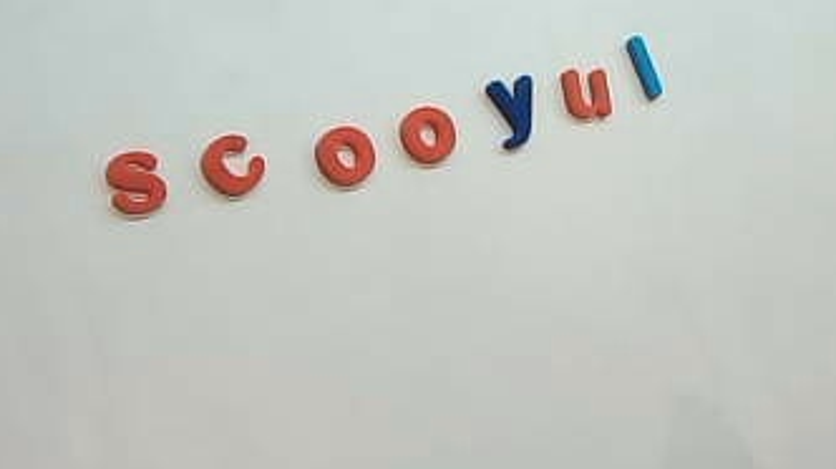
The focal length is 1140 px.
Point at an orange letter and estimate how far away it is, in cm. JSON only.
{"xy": [139, 187], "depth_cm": 43.7}
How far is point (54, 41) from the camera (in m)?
0.441
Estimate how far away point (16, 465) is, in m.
0.397
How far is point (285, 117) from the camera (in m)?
0.474
